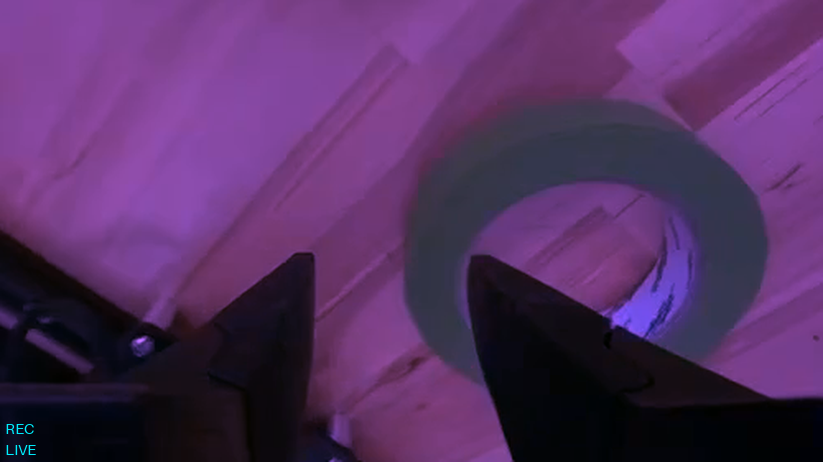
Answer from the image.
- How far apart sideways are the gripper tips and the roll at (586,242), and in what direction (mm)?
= right 88
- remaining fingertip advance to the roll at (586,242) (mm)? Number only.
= 100
